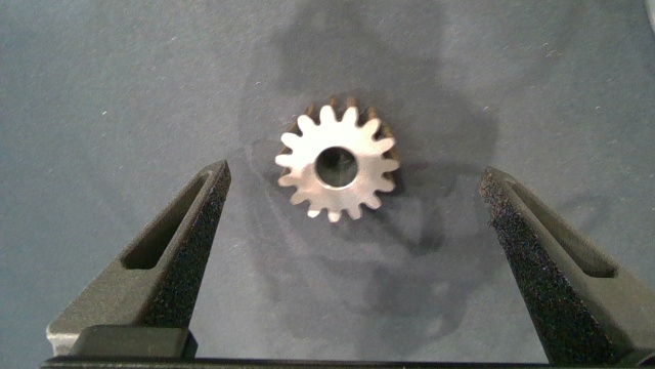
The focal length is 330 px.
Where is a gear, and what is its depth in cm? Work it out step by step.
Location: (338, 165)
Endpoints: (326, 106), (345, 210)
Apparent size = sqrt((345 - 326)**2 + (210 - 106)**2) = 106 px
Physical size ~ 3.8 cm
Depth = focal length * physical size / apparent size = 330 * 3.8 / 106 = 11.8 cm
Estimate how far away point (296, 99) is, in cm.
13.2
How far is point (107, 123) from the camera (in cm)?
14.1
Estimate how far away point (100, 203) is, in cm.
15.6
